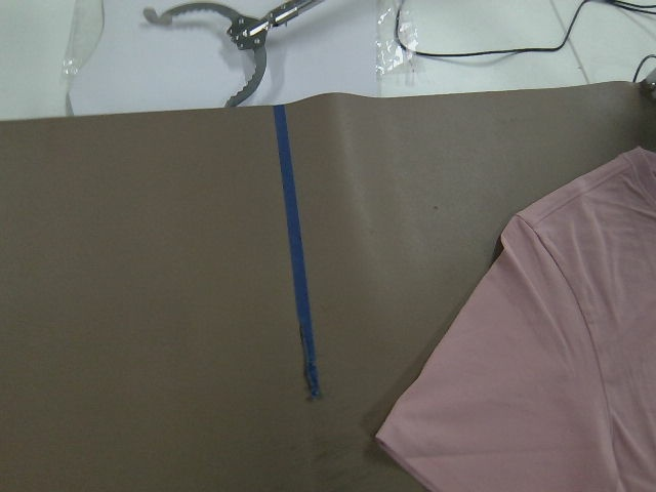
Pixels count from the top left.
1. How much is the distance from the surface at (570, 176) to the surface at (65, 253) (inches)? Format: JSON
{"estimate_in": 16.8}
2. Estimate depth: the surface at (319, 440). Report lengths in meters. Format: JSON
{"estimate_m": 0.325}
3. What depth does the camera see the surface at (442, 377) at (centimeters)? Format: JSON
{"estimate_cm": 34.7}
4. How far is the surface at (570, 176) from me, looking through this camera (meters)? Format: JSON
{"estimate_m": 0.427}
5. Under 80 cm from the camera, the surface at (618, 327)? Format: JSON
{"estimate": true}
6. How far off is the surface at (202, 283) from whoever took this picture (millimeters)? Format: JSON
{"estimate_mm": 358}
